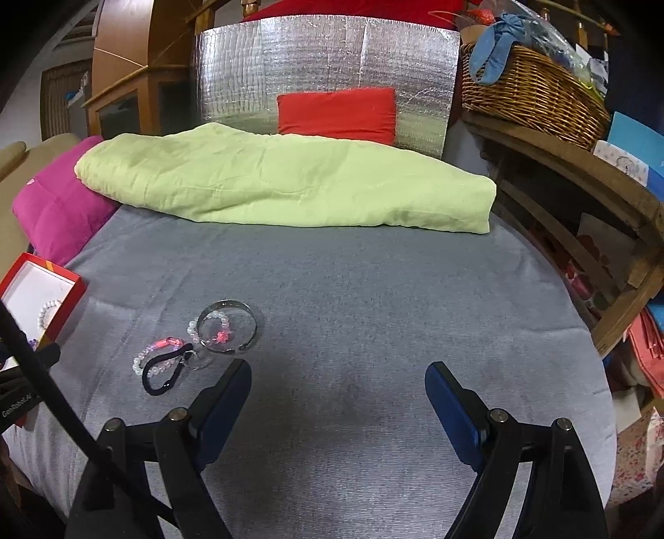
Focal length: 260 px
Q: Looking at this photo, is the spot at pixel (404, 88) farther from the camera than the spot at pixel (372, 206)? Return a boolean.
A: true
Q: How far does the spot at pixel (432, 110) lie from the point of view of this shot? Give it in cm.
A: ~68.7 centimeters
Q: What depth would a depth sensor at the camera report for the spot at pixel (370, 402)? Give it in cm.
A: ~19.4 centimeters
Q: Is the spot at pixel (260, 118) less than 40 centimeters from the camera? Return a boolean.
A: false
Q: What's the depth of the spot at pixel (264, 132) in this frame? Give it in cm.
A: ~82.3 centimeters
Q: Can you tell how far the spot at pixel (255, 407) is from the camera? Give it in cm.
A: ~18.4 centimeters
